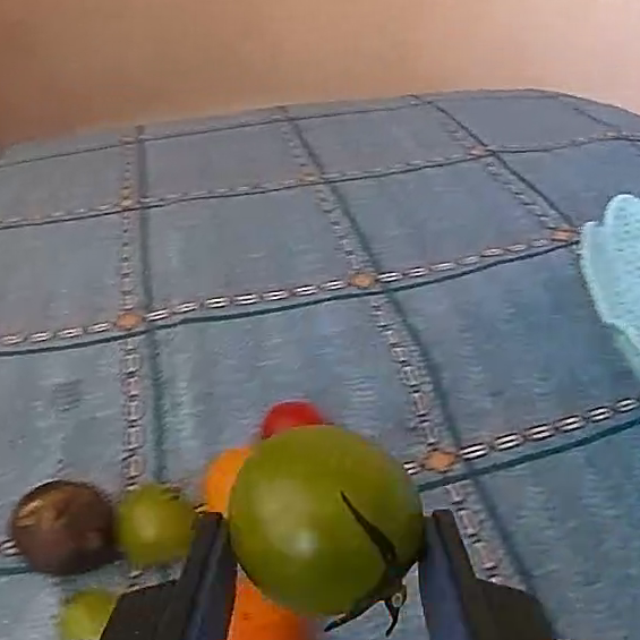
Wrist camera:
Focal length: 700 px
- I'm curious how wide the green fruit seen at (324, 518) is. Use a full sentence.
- The true width of the green fruit seen at (324, 518) is 1.2 inches.
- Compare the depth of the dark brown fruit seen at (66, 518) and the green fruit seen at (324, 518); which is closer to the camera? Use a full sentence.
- In the comparison between the dark brown fruit seen at (66, 518) and the green fruit seen at (324, 518), the closer to the camera is the green fruit.
